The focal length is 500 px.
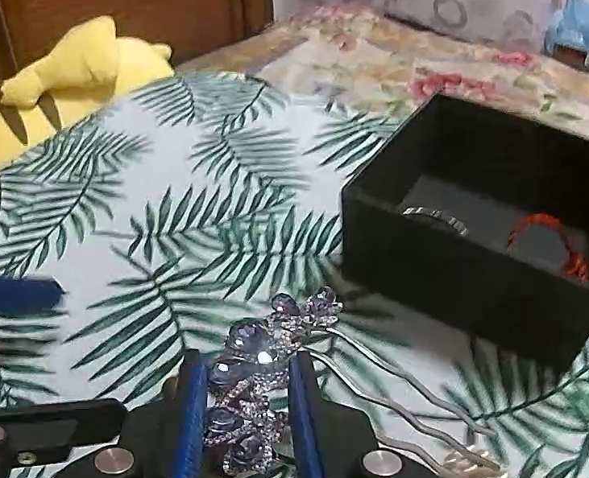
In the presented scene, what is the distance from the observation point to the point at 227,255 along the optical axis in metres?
0.28

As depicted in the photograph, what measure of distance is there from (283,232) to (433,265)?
10.3 cm

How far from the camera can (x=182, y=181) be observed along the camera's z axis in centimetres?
33.3

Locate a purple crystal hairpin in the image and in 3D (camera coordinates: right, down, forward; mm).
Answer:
(263,395), at (-7, 38, 115)

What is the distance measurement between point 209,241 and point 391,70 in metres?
1.05

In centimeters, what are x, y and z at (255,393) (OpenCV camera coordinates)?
(-0.9, 3.7, 11.6)

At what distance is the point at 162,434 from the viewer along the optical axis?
88 millimetres

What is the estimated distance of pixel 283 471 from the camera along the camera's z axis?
181mm

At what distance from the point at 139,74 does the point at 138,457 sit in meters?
0.73

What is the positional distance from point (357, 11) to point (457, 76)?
1.465 ft

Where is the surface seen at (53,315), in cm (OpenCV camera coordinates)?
(-13.0, 4.1, 24.5)

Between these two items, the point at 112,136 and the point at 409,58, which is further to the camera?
the point at 409,58

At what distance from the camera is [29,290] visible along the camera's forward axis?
0.676 feet

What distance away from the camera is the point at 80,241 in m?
0.29

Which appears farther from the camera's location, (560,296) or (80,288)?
(80,288)

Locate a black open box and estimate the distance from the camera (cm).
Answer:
(484, 218), 28.8 cm

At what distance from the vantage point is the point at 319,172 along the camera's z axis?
332 millimetres

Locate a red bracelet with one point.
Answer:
[549, 242]

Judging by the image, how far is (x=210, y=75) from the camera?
474 millimetres

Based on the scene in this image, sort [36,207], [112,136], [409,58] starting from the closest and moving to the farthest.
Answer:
[36,207]
[112,136]
[409,58]
